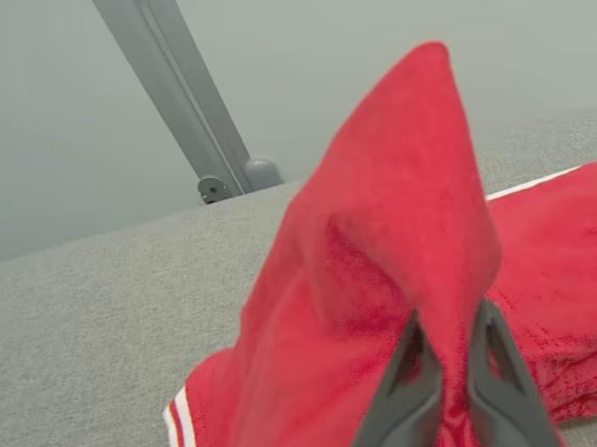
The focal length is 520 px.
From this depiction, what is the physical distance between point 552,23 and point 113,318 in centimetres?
58.8

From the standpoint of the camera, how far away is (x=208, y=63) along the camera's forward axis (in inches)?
26.35

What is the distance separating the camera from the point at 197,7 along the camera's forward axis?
634mm

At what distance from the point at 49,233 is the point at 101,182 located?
11.5 cm

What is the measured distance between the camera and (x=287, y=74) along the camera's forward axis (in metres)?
0.67

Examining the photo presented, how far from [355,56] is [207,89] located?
0.18 m

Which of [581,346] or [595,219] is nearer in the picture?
[581,346]

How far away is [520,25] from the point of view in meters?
0.62

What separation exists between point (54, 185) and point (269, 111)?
0.29 meters

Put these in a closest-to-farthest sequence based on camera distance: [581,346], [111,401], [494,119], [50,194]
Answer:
[581,346] → [111,401] → [494,119] → [50,194]

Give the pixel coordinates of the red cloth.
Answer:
(394, 254)

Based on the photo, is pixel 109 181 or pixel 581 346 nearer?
pixel 581 346

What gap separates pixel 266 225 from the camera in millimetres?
399

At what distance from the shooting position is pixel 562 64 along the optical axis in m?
0.65

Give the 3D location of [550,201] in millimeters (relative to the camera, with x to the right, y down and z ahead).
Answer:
(135, -13, 263)

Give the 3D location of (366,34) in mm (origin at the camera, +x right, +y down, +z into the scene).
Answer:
(82, -224, 640)

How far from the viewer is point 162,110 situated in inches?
27.62

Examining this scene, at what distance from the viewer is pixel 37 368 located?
13.45 inches
